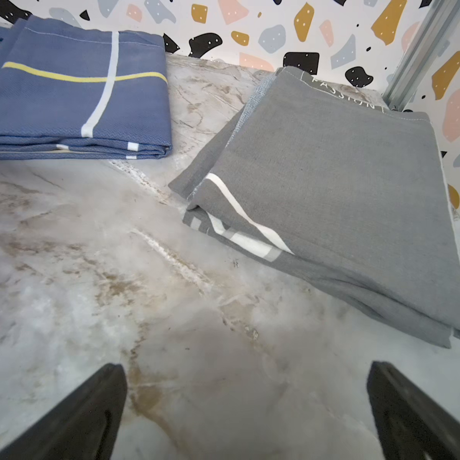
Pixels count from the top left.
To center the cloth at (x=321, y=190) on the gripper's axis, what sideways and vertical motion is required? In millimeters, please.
56 to the right and 22 up
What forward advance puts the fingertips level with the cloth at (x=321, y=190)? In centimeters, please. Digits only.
13.5
